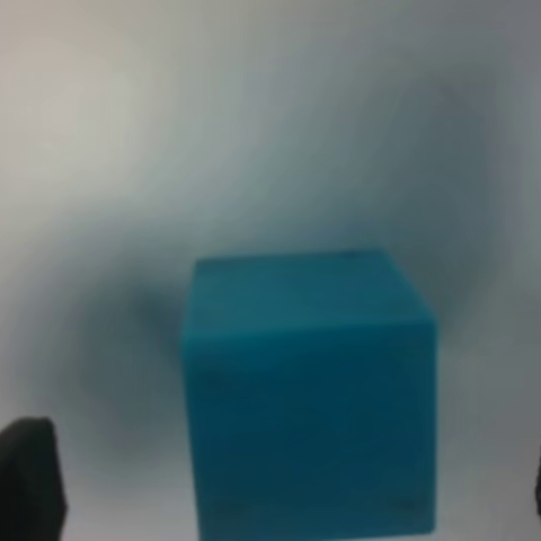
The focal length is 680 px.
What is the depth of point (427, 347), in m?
0.105
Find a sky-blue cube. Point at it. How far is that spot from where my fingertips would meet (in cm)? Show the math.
Where the fingertips would meet: pixel (292, 449), depth ≈ 12.0 cm
Sky-blue cube: pixel (309, 395), depth ≈ 10.5 cm
Forward = object depth - fingertip depth = 10.5 - 12.0 = -1.5 cm
Right of the fingertips ≈ 0.2 cm
Down from the fingertips ≈ -1.2 cm
Total distance = √(forward² + right² + down²) = √((-1.5)² + 0.2² + (-1.2)²) = 1.9 cm
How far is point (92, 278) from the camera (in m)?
0.140
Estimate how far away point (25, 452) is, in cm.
10.4
